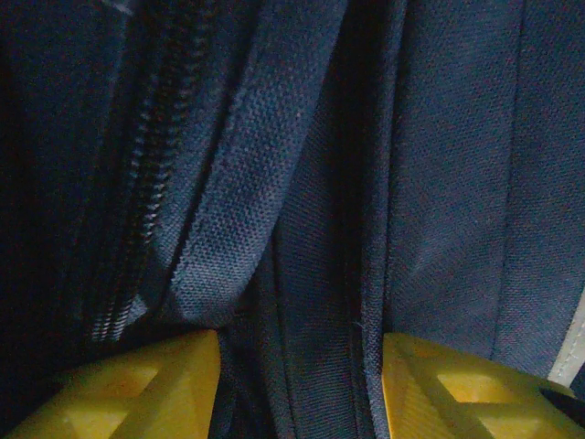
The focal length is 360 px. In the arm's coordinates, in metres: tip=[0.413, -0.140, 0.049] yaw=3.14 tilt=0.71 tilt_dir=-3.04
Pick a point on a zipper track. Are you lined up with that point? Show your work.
Zipper track: pixel (184, 26)
Where the gripper would land if lowered straight down: (290, 343)
Gap right in the image ≈ -0.020 m
Gap up in the image ≈ 0.075 m
Image right, in the arm's axes = (cos(yaw), sin(yaw)) = (cos(3.14), sin(3.14)) = (-1.000, 0.002)
Image up, in the arm's axes = (-sin(yaw), cos(yaw)) = (-0.002, -1.000)
Move = gap right · image right + gap up · image up = -0.020 · (-1.000, 0.002) + 0.075 · (-0.002, -1.000) = (0.020, -0.075) m
Goal = tip + move = (0.413, -0.140) + (0.020, -0.075) = (0.433, -0.215) m
Length of the move = √(0.020² + (-0.075)²) = 0.078 m
Lined up (within 0.02 m)? 0.078 ≥ 0.02, so no
